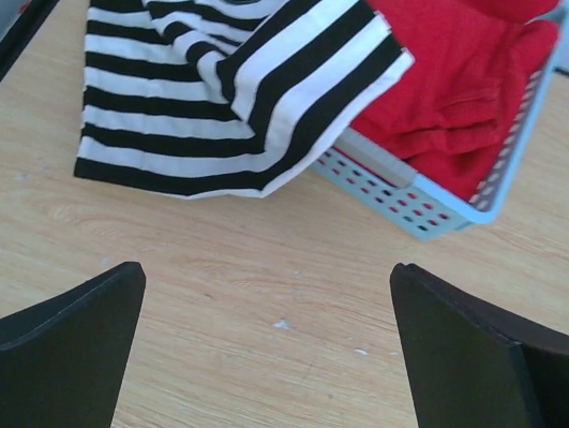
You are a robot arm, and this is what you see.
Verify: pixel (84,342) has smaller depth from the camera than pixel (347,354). Yes
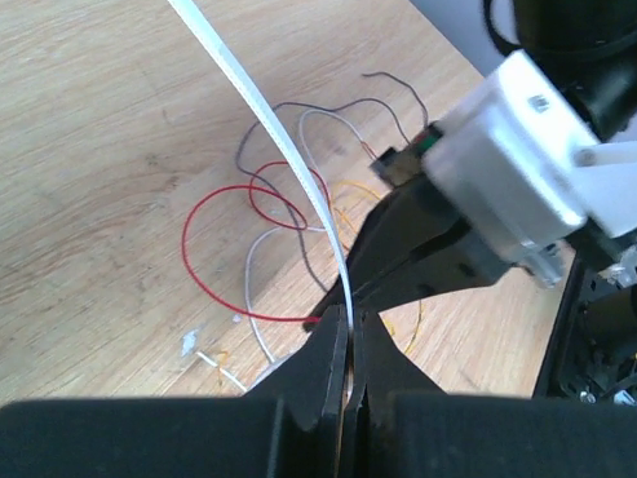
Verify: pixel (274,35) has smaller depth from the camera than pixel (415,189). No
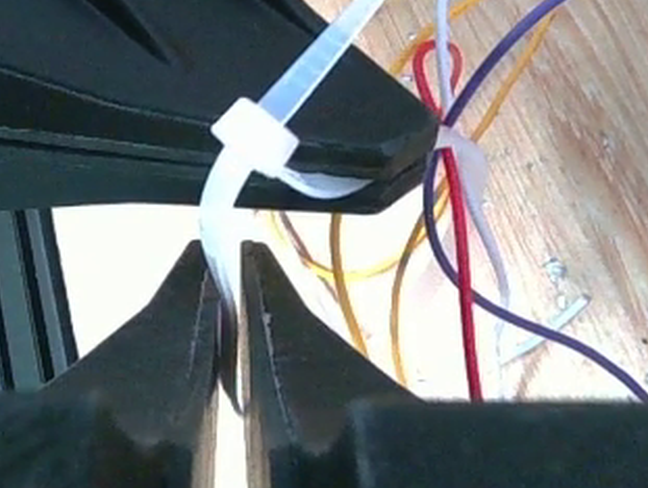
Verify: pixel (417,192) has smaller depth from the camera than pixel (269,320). No
